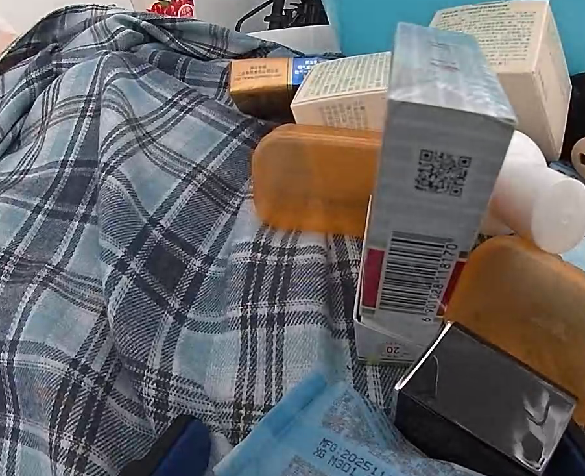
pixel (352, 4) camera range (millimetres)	219
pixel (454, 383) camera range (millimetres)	81
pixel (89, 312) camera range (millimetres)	138
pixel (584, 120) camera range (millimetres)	155
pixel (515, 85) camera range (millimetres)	127
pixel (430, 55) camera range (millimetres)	74
